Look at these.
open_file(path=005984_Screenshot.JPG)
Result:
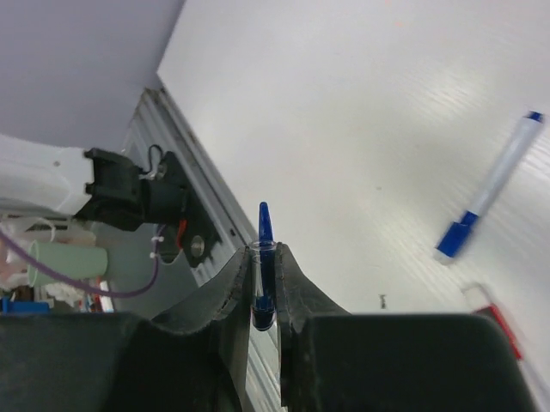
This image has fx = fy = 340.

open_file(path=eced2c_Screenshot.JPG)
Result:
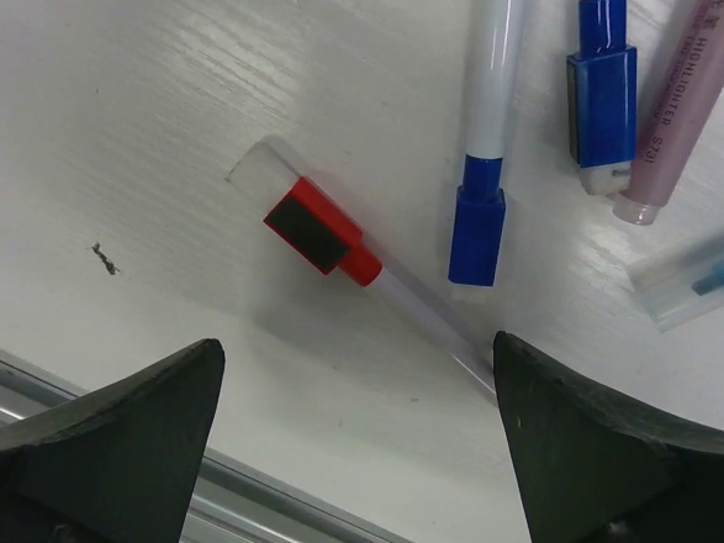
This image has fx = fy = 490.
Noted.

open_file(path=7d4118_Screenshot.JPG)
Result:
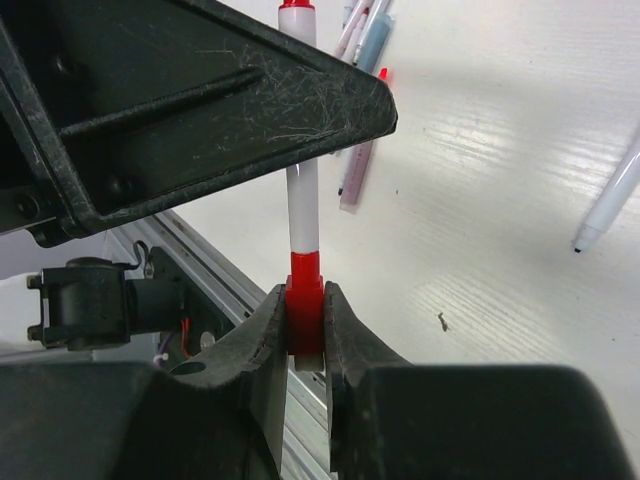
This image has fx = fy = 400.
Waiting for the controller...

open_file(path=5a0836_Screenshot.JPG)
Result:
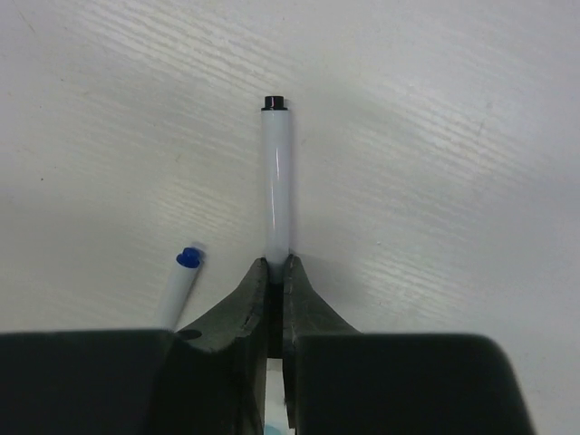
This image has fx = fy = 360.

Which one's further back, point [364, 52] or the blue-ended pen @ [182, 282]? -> Farther: the blue-ended pen @ [182, 282]
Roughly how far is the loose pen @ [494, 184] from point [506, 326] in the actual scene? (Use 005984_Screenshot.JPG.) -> ~9.0 centimetres
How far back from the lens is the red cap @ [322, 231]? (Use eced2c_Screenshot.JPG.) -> Estimated at 13.0 centimetres.
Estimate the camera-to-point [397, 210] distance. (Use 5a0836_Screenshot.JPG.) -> 14.0 centimetres or so.
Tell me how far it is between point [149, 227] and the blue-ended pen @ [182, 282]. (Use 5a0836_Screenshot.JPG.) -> Approximately 2.7 centimetres.
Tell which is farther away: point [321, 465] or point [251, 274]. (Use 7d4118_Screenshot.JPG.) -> It would be point [251, 274].
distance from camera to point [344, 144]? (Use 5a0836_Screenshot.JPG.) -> Point [344, 144] sits about 13.4 centimetres away.
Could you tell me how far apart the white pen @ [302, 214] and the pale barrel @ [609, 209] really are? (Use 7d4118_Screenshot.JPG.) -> roughly 15.6 centimetres
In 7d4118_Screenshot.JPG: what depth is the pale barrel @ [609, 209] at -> 18.5 centimetres or so.
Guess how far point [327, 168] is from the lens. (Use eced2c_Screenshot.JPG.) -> About 13.2 centimetres.
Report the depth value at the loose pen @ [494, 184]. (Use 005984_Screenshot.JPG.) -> 22.2 centimetres.
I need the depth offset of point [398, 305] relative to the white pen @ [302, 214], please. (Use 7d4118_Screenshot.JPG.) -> That's about 15.0 centimetres.
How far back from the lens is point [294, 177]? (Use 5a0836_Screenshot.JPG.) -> It's roughly 13.9 centimetres from the lens.
